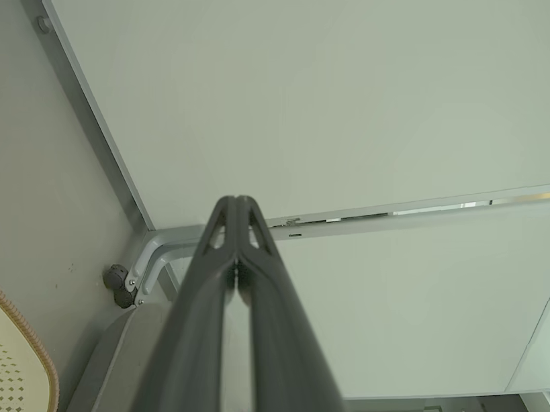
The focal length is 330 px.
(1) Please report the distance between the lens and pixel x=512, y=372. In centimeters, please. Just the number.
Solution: 136.5
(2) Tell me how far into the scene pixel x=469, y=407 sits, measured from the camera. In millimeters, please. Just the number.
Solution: 4469
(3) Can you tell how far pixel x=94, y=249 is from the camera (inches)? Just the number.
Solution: 29.7
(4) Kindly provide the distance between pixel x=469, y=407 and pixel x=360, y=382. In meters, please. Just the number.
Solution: 4.101
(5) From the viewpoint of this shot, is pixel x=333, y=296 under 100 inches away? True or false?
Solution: true
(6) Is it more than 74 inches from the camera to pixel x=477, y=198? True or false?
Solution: false
